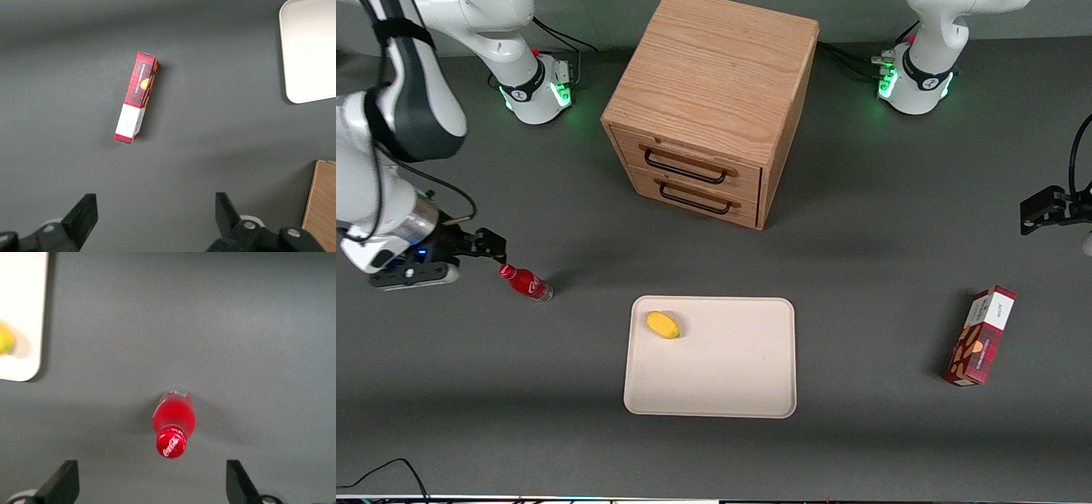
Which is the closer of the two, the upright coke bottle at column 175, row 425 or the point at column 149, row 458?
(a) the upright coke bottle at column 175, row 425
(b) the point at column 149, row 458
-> (a) the upright coke bottle at column 175, row 425
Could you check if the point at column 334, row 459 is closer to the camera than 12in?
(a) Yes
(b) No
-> (b) No
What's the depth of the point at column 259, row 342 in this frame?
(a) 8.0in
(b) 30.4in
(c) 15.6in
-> (c) 15.6in
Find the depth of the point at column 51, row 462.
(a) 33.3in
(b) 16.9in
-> (b) 16.9in
